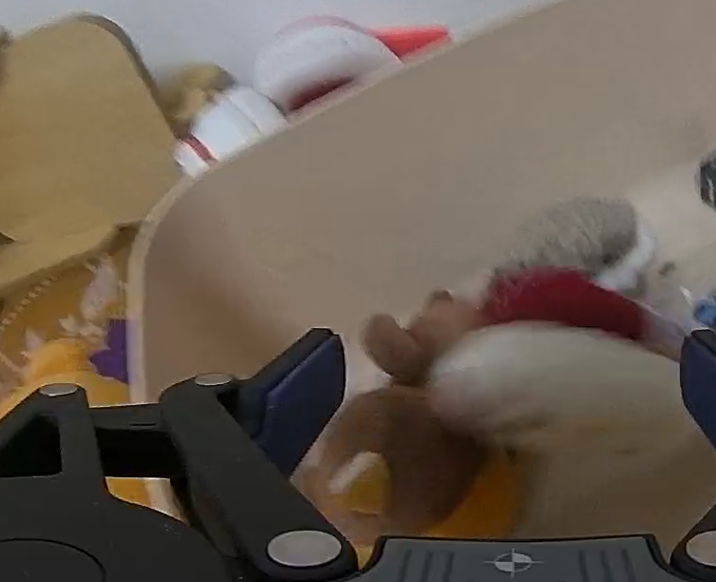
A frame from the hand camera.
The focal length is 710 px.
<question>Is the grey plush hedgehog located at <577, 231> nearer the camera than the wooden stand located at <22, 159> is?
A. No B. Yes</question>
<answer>B.</answer>
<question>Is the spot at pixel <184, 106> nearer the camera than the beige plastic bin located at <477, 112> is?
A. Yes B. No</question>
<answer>B.</answer>
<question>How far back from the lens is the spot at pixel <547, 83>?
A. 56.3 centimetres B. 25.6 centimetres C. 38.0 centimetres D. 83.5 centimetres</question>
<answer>B.</answer>
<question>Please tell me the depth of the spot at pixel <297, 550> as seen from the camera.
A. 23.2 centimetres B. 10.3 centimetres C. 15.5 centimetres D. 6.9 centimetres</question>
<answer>D.</answer>
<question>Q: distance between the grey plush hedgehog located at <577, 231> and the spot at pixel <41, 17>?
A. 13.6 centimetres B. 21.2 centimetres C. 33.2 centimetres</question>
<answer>C.</answer>
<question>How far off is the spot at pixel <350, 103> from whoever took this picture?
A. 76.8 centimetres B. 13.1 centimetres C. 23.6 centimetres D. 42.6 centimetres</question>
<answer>C.</answer>
